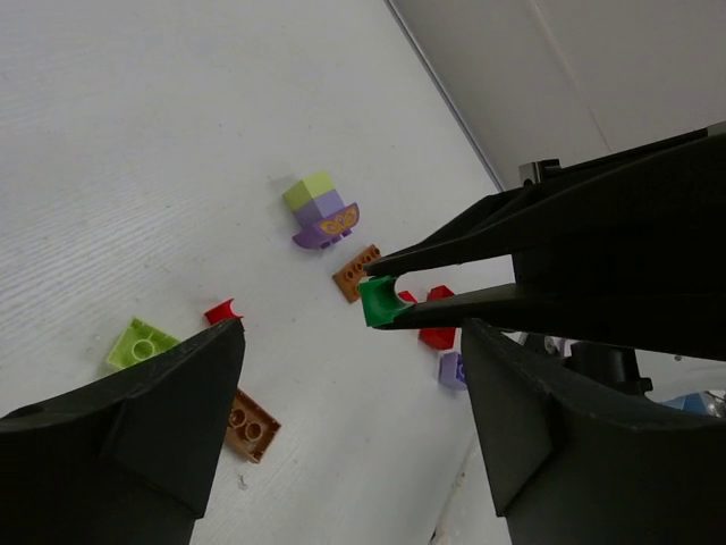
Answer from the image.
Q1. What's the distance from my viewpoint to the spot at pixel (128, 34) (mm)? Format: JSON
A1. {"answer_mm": 345}

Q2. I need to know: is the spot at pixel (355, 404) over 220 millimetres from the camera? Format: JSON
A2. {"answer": true}

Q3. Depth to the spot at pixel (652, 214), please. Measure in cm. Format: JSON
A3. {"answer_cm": 13}

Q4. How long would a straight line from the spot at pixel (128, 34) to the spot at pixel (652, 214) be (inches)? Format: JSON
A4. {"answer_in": 15}

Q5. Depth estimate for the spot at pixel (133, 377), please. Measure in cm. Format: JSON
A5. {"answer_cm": 9}

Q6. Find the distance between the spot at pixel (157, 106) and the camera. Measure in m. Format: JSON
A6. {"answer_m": 0.34}

